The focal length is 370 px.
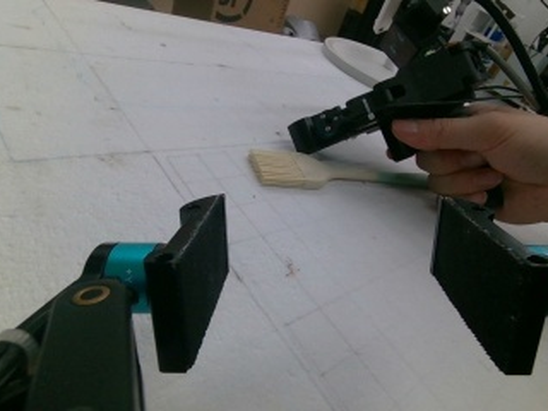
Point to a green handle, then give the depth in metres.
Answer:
(399,178), 0.294 metres

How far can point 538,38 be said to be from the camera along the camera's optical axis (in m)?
3.366

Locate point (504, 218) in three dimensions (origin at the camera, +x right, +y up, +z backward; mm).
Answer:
(162, -9, -251)

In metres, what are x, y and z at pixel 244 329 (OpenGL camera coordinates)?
(-0.011, -0.049, -0.146)

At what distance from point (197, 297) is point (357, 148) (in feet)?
0.856

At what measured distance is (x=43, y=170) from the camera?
0.581ft

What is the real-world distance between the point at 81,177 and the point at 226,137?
100 millimetres

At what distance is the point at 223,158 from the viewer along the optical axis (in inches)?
9.22

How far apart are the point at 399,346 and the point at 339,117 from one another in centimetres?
14.8

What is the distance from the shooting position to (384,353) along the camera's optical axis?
0.518 feet

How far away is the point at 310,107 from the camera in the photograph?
352 millimetres

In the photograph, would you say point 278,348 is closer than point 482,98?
Yes

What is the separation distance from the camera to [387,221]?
0.241 metres

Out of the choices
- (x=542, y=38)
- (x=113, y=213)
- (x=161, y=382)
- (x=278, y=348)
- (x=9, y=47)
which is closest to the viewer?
(x=161, y=382)

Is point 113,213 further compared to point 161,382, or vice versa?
point 113,213

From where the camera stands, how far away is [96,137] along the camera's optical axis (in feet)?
0.683

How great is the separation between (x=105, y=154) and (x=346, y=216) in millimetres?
141

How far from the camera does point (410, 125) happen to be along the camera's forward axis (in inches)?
9.22
